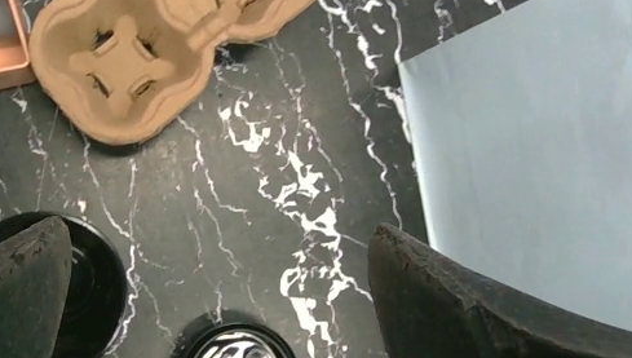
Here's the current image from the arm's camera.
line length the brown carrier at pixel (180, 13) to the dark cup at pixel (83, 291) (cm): 18.7
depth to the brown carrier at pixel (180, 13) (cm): 35.6
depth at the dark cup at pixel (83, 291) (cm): 28.7
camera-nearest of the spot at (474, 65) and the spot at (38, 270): spot at (38, 270)
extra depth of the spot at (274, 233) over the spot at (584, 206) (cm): 8.1
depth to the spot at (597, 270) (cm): 34.0
